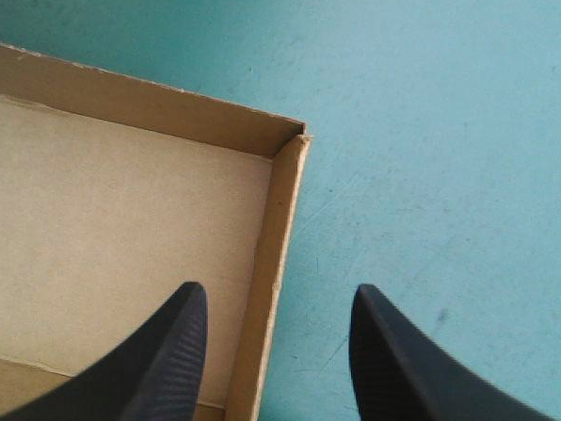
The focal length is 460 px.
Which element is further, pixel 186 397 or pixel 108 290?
pixel 108 290

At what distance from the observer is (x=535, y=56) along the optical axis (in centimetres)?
36.6

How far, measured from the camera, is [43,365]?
0.30 m

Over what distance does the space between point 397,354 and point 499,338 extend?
0.959ft

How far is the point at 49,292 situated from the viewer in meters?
0.31

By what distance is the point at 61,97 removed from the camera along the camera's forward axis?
0.978 ft

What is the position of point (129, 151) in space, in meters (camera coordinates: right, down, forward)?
(-0.106, -0.042, 0.325)

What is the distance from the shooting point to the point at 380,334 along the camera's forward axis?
0.09m

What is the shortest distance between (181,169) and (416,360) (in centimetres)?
26.6

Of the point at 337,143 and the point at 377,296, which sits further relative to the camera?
the point at 337,143

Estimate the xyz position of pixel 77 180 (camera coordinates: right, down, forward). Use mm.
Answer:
(-140, -21, 319)

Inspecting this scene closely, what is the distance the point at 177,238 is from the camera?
0.32 m

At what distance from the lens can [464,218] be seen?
0.35 m

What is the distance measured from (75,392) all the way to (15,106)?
0.31 metres

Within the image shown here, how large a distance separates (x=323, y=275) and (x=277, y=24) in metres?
0.19

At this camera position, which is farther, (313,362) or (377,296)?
(313,362)

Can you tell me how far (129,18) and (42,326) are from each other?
0.23 metres

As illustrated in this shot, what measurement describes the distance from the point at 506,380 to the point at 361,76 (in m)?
0.24

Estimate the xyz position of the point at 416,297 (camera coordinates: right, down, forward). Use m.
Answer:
(0.097, 0.062, 0.338)

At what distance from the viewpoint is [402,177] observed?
0.35 metres

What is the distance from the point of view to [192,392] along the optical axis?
0.354 feet
